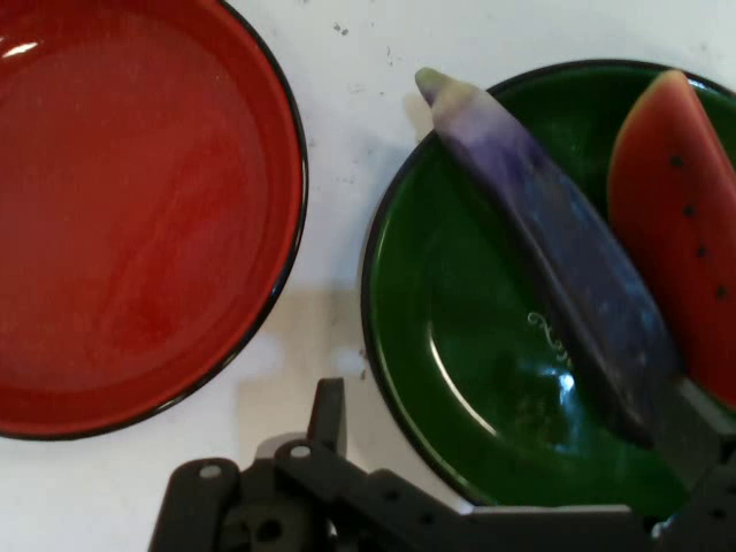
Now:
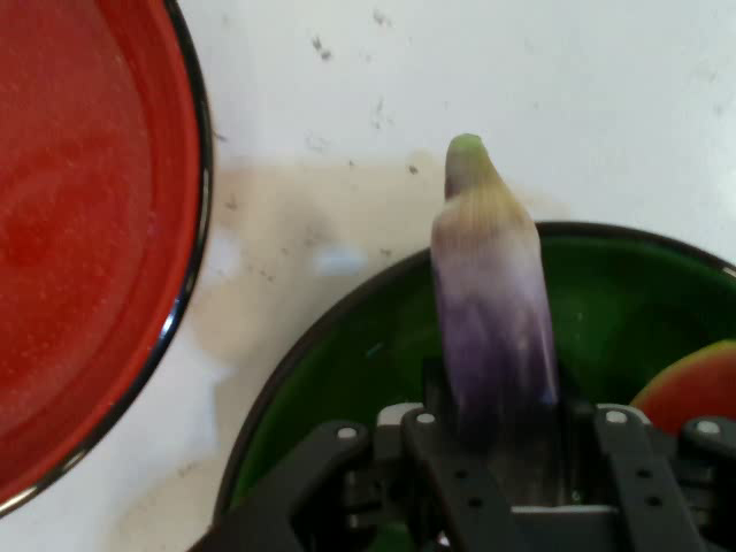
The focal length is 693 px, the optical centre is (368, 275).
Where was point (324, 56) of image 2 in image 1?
[344, 33]
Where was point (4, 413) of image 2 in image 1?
[215, 311]
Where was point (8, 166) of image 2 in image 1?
[171, 163]
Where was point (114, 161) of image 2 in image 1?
[234, 138]
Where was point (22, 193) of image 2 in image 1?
[184, 177]
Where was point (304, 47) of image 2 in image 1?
[329, 31]
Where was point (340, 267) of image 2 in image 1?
[395, 161]
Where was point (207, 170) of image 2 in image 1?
[294, 115]
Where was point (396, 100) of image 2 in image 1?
[397, 44]
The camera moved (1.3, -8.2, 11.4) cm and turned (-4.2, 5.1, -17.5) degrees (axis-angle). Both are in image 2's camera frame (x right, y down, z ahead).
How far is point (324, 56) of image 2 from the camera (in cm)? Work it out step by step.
Same point in image 1: (344, 33)
Lens distortion: small
Corrected for the turn = (344, 33) rotated by (4.2, -5.1, 17.5) degrees = (366, -31)
Parallax in y = -31 - 56 = -87 px
Pixels from centre = -31 - 275 = -306 px
Depth = (focal length * move down - pixels from centre * move ahead) / parallax = (693 * (-8.2) - (-306) * 11.4) / (-87) = (-5682.6 - (-3488.4)) / (-87) = -2194.2 / (-87) = 25.2 cm
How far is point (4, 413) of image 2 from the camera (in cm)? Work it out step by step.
Same point in image 1: (215, 311)
Lens distortion: small
Corrected for the turn = (215, 311) rotated by (4.2, -5.1, 17.5) degrees = (153, 203)
Parallax in y = 203 - 413 = -210 px
Pixels from centre = 203 - 275 = -72 px
Depth = (focal length * move down - pixels from centre * move ahead) / parallax = (693 * (-8.2) - (-72) * 11.4) / (-210) = (-5682.6 - (-820.8)) / (-210) = -4861.8 / (-210) = 23.2 cm
